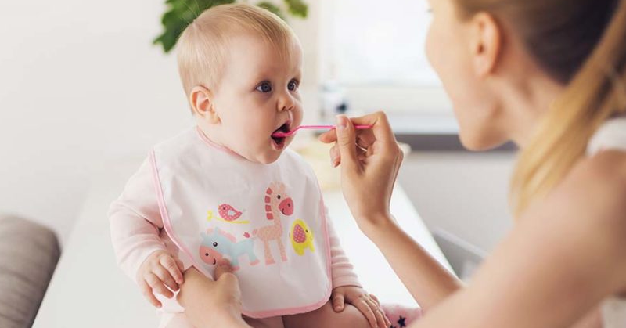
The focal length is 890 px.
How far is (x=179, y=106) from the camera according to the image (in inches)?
91.2

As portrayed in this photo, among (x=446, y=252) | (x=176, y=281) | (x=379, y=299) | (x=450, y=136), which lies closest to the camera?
(x=176, y=281)

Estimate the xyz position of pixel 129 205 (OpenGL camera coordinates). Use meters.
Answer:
(-0.23, -0.05, -1.11)

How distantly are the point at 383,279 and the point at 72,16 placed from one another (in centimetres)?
124

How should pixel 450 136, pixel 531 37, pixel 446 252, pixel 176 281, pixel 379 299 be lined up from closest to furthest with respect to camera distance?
pixel 531 37 → pixel 176 281 → pixel 379 299 → pixel 446 252 → pixel 450 136

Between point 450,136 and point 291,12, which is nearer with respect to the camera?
point 291,12

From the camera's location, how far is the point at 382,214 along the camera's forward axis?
1.07 metres

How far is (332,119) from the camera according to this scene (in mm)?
2559

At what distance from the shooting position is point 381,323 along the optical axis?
114 cm

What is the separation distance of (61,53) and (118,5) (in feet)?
0.64

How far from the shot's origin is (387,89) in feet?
9.03

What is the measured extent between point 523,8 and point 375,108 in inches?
78.6

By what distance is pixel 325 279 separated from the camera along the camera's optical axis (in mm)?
1149

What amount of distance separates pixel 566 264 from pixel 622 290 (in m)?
0.12

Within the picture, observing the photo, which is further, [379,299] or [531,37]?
[379,299]

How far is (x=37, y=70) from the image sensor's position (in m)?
2.28

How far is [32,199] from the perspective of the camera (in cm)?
236

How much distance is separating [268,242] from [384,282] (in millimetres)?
373

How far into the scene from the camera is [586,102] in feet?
2.50

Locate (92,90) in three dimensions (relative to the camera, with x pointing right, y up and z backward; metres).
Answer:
(-0.58, 0.19, -2.30)

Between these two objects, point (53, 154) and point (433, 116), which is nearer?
point (53, 154)

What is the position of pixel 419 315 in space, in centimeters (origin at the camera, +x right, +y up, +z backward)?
(14, -21, -120)

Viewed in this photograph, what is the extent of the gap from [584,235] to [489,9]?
220 millimetres
